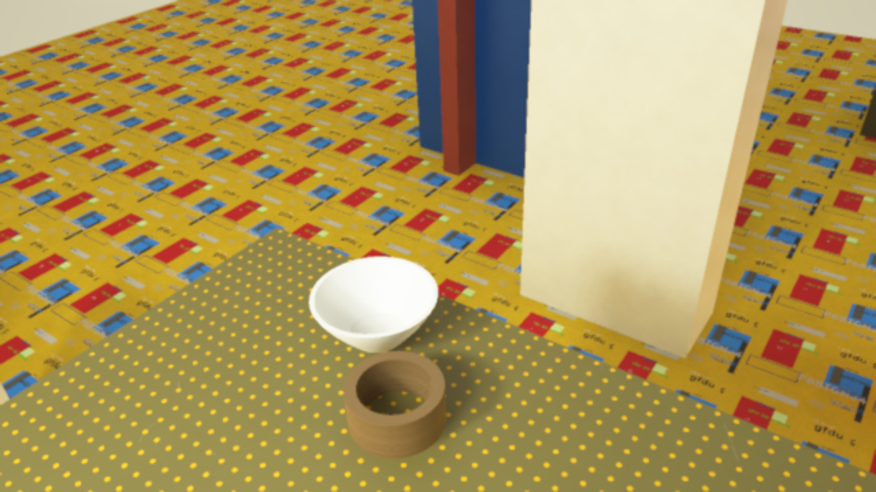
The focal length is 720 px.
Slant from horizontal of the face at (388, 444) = 90 degrees
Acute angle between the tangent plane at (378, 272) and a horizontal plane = 60 degrees
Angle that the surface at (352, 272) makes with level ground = 62 degrees
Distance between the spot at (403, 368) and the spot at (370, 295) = 5.6 in
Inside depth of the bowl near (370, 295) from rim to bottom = 2.1 in
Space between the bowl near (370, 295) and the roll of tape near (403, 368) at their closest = 0.6 in
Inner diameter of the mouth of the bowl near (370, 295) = 5.3 in
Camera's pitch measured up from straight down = 55 degrees
